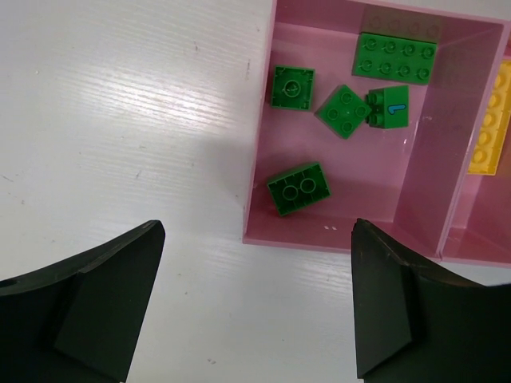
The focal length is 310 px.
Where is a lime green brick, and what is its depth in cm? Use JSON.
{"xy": [403, 60], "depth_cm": 25.1}
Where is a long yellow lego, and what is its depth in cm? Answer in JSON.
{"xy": [485, 159], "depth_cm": 27.3}
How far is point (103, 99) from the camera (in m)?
0.263
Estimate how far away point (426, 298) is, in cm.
7.0
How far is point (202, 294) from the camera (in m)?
0.312
